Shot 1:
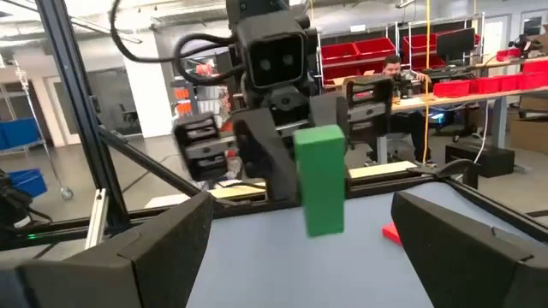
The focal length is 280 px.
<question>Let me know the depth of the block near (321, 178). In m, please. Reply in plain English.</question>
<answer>It's roughly 0.16 meters from the lens.</answer>
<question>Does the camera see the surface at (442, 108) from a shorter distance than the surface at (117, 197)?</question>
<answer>No</answer>
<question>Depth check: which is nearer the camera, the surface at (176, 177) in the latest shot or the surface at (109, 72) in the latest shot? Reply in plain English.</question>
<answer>The surface at (176, 177) in the latest shot, it seems.</answer>
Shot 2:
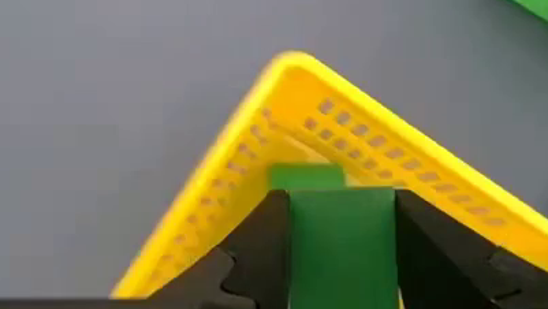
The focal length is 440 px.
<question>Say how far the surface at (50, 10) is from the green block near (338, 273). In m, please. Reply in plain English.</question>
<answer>Somewhere around 0.17 meters.</answer>
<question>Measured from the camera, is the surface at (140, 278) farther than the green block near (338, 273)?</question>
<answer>Yes</answer>
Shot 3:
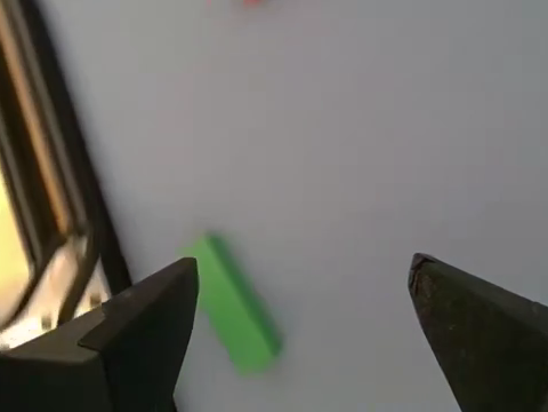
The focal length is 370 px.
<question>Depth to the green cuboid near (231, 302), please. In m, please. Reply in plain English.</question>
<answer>Roughly 0.20 meters.</answer>
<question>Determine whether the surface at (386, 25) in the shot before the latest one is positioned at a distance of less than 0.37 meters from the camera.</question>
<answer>Yes</answer>
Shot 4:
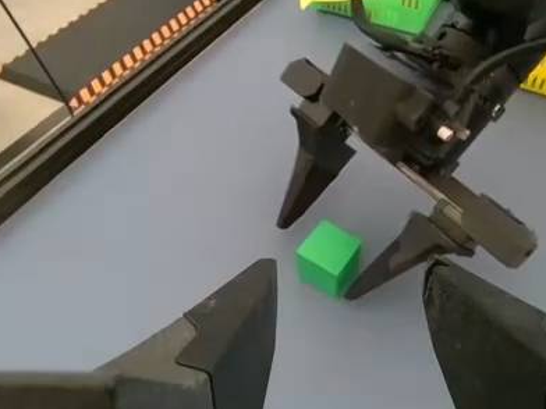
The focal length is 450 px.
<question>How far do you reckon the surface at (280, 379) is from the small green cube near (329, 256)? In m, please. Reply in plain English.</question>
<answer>They're about 0.08 meters apart.</answer>
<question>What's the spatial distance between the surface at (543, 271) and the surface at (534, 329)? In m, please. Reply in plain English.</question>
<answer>I get 0.26 meters.</answer>
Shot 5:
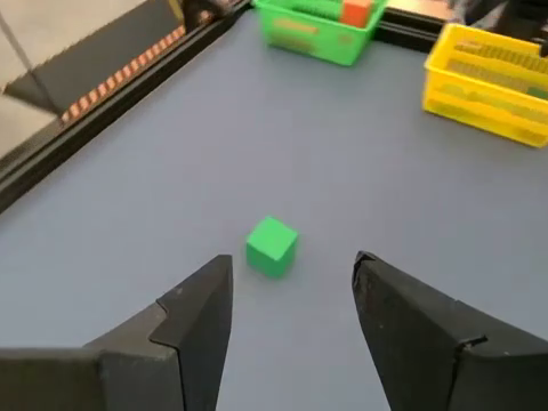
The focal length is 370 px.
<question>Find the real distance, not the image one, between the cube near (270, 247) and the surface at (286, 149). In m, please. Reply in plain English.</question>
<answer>approx 0.14 meters</answer>
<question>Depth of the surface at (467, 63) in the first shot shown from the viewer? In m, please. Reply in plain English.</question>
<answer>Around 3.60 meters.</answer>
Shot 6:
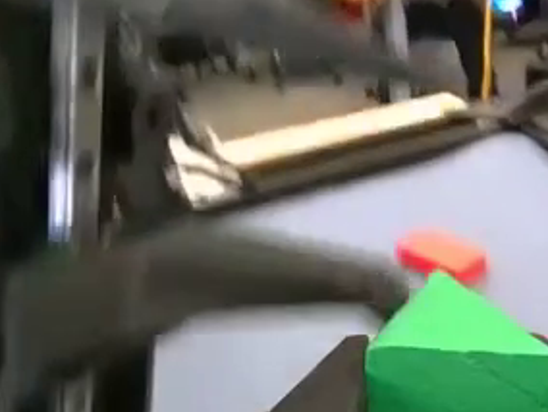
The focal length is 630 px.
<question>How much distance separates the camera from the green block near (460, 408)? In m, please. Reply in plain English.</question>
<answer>0.09 meters or so.</answer>
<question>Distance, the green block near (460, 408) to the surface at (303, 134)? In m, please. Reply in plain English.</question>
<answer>Estimated: 0.55 meters.</answer>
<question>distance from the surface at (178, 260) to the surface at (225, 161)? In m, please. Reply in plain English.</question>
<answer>Estimated: 0.46 meters.</answer>
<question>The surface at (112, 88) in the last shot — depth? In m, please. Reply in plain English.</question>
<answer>The depth is 0.15 meters.</answer>
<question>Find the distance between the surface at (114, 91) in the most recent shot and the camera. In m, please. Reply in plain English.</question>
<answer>Approximately 0.15 meters.</answer>
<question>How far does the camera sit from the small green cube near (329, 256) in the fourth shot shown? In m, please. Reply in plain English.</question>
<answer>Maybe 0.27 meters.</answer>
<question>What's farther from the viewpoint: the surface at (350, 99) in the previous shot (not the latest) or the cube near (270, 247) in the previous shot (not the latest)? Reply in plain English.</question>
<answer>the surface at (350, 99) in the previous shot (not the latest)</answer>
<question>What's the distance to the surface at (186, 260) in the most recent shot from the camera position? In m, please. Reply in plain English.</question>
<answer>I'd estimate 0.14 meters.</answer>
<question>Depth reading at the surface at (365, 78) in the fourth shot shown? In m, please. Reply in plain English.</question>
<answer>I'd say 0.21 meters.</answer>
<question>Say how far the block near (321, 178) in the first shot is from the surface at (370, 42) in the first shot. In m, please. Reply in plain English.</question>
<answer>About 4.10 meters, straight-line.</answer>
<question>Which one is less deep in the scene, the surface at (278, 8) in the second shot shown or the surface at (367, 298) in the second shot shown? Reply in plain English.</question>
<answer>Looks like the surface at (367, 298) in the second shot shown.</answer>
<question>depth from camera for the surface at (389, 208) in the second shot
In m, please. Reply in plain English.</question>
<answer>The camera is 0.10 meters from the surface at (389, 208) in the second shot.</answer>
